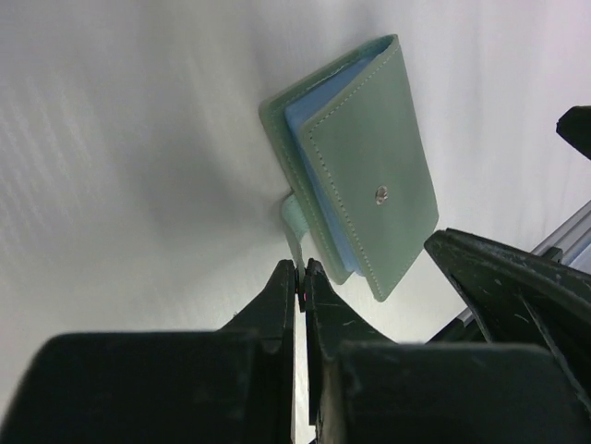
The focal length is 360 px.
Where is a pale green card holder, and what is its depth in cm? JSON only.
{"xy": [360, 142], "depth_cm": 15.1}
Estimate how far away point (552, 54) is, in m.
0.275
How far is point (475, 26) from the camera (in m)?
0.210
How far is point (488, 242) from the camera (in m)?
0.108
